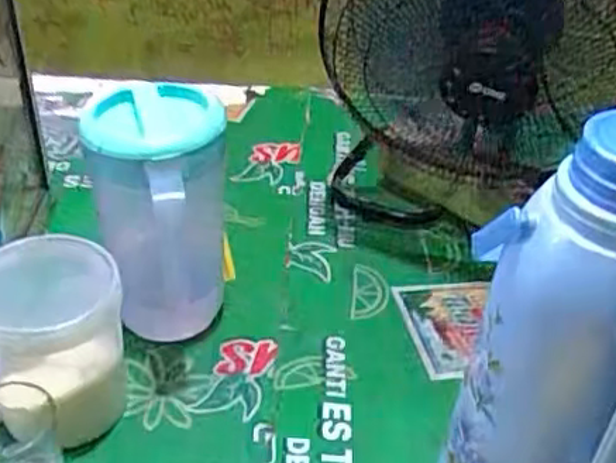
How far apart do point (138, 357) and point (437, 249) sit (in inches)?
14.64

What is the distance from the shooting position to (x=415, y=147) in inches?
36.42

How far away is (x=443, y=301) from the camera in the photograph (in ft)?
2.856

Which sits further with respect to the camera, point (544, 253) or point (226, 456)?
point (226, 456)

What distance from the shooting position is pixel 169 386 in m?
0.743

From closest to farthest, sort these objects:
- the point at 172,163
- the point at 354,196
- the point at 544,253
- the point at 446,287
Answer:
the point at 544,253
the point at 172,163
the point at 446,287
the point at 354,196

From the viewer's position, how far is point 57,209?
0.950m

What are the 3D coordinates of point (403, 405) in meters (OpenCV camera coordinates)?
(0.089, 0.163, 0.750)

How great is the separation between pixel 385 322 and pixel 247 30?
3.884 feet

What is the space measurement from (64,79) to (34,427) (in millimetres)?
652

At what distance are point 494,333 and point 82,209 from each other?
0.588 meters

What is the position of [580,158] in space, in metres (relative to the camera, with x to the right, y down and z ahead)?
(0.154, -0.041, 0.458)

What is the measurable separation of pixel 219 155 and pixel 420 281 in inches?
12.02

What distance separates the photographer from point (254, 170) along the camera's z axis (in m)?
1.039

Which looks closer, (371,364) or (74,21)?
(371,364)

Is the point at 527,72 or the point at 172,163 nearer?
the point at 172,163

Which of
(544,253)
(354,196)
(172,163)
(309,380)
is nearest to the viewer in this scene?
(544,253)

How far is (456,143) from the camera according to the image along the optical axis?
2.968ft

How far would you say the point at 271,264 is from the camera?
88.9 centimetres

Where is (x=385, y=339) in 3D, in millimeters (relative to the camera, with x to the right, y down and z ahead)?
(79, 110, 819)

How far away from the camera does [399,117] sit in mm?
906

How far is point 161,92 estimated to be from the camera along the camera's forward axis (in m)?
0.710

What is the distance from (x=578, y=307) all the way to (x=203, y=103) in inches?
14.95
